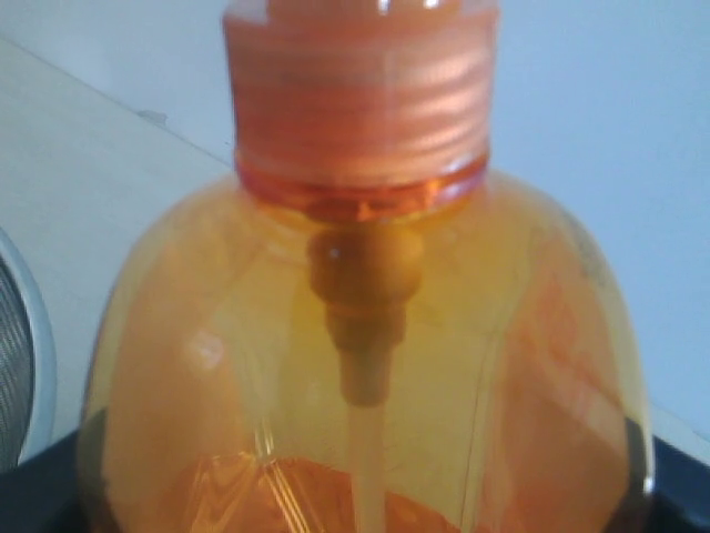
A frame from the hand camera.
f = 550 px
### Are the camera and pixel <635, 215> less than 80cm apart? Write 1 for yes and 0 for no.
1

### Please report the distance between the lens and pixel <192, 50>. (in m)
0.383

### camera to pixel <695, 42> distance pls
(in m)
0.333

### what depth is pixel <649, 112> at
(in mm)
357

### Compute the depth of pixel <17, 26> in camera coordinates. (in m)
0.388

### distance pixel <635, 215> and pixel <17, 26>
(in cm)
45.7

